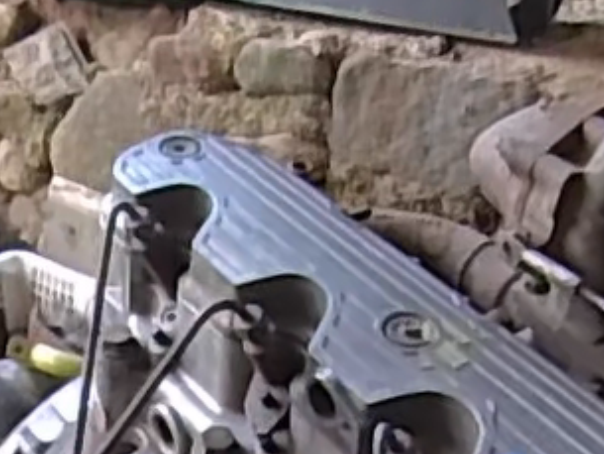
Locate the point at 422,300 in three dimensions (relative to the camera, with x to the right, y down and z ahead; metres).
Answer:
(0.064, 0.039, 0.633)

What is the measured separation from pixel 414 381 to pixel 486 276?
24.5cm

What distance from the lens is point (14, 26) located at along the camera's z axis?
5.445 ft

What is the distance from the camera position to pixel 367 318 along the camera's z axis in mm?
610

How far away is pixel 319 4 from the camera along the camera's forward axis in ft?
4.68

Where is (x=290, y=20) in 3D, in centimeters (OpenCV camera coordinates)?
(-1.6, -25.5, 143.3)

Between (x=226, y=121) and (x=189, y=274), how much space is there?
801 mm

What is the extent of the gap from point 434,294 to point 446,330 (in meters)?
0.03

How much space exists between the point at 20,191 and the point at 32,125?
100mm

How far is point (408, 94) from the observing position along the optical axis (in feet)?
4.39

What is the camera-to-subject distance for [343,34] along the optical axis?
1.39m

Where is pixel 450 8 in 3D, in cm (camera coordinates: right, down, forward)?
(17.0, -25.3, 136.4)

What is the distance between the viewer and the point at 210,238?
67.1cm

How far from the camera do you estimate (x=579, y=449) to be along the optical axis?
54.5cm

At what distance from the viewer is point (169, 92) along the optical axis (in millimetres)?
1502

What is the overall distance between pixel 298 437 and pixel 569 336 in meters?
0.18

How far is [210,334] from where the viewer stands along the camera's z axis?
0.67 metres
